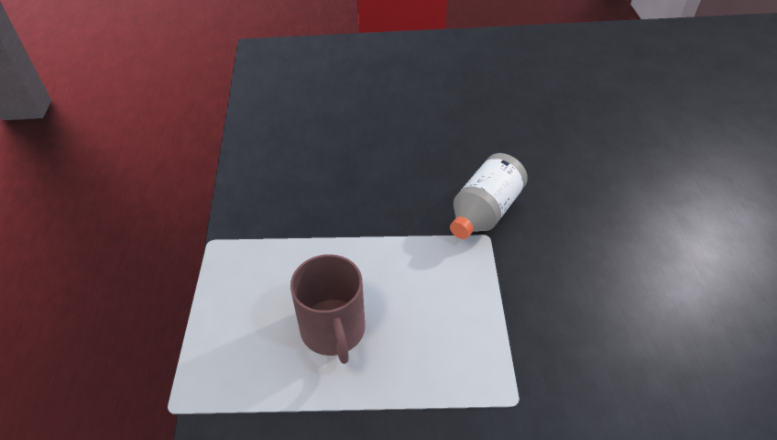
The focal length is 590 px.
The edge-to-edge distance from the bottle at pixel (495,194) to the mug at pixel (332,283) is 0.17 meters.
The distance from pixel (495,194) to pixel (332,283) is 0.26 meters.
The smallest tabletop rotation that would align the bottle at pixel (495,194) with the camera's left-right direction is 56°.
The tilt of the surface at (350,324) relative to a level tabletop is 90°.
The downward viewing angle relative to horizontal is 48°.
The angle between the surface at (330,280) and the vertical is 0°.
